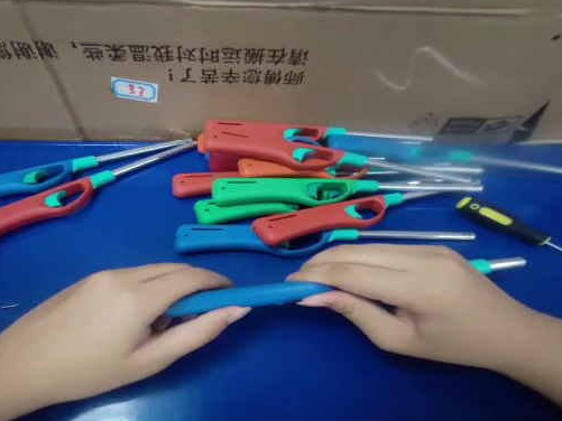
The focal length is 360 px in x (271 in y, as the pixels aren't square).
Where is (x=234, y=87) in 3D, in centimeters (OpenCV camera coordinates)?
(-4.7, -15.8, 35.9)

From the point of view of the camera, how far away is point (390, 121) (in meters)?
0.429

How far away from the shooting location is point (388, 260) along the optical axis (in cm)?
20.5

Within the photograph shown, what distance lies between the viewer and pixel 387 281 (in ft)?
0.626

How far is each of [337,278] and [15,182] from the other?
0.313 m

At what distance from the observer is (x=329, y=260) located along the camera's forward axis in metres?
0.216

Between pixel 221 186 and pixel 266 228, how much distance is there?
0.072 metres

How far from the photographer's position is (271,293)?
213 millimetres

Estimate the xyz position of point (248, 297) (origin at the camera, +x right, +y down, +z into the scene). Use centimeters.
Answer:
(-1.9, 6.9, 20.9)

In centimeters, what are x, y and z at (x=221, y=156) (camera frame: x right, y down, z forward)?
(-6.1, -7.2, 36.3)

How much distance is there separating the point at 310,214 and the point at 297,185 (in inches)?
1.60

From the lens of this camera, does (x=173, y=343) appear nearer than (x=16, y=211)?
Yes

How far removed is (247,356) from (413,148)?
334 mm

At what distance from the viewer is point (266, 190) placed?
32.3cm

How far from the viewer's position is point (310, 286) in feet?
0.711

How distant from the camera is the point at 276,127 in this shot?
40.0 cm

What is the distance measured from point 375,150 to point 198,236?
9.24 inches

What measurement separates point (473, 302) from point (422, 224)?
0.165 metres

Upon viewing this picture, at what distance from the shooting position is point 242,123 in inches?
15.45
